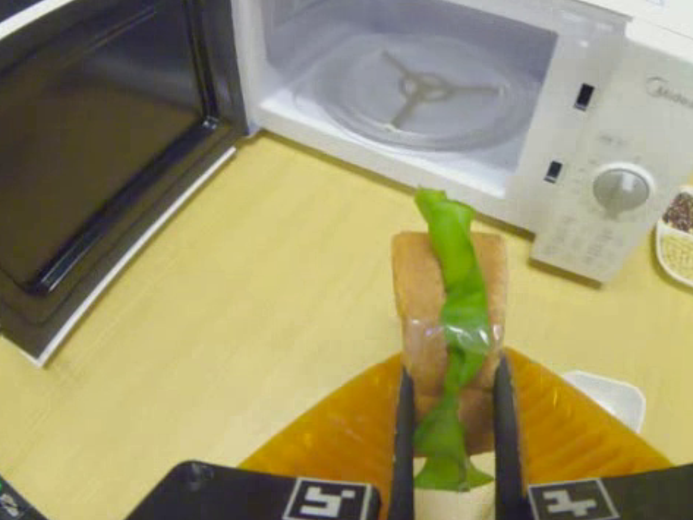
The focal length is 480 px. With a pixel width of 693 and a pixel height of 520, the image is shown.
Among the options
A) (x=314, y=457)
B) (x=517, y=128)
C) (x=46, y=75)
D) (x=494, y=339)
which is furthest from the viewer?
(x=517, y=128)

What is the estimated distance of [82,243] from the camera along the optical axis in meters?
0.34

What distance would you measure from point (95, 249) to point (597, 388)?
0.40 meters

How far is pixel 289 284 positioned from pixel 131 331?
143 mm

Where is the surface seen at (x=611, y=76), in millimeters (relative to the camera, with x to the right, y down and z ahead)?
(156, -120, 226)

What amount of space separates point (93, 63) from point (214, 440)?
309mm

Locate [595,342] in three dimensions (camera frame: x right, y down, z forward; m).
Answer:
(0.196, 0.084, 0.340)

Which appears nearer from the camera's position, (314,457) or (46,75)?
(314,457)

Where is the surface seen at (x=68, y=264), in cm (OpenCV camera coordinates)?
(-22.7, 1.6, 33.4)

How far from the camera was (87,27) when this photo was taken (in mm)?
251

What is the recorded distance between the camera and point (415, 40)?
56.7cm

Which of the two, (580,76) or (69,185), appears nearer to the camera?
(580,76)

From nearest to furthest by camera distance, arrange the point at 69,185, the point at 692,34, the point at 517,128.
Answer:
1. the point at 692,34
2. the point at 69,185
3. the point at 517,128

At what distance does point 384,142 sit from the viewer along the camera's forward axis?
1.424ft

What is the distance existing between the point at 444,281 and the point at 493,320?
19mm

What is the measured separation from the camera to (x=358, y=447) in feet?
0.33

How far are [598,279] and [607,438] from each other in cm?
31.9

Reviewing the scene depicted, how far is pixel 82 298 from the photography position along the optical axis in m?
0.35

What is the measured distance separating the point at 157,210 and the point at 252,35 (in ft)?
0.68

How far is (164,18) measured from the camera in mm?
311

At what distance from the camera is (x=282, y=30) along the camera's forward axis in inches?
17.25

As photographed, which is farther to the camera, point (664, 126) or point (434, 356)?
point (664, 126)

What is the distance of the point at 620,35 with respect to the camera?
218 millimetres
